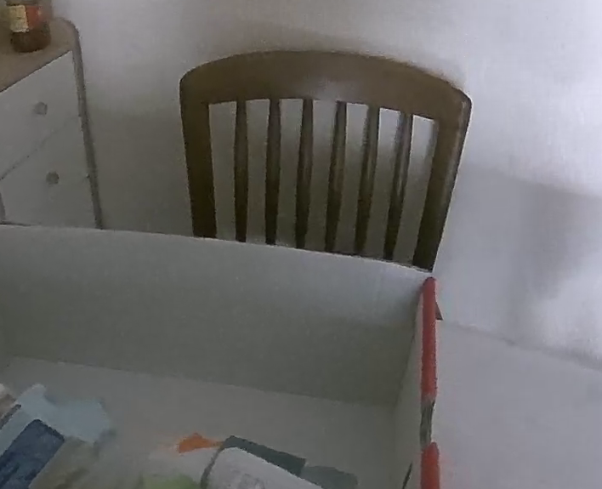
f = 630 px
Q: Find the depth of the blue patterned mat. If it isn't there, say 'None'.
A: None
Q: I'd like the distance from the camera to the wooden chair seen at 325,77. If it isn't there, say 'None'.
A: 100.2 cm.
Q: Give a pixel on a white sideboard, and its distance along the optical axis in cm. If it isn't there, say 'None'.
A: 2,127, 91.3 cm
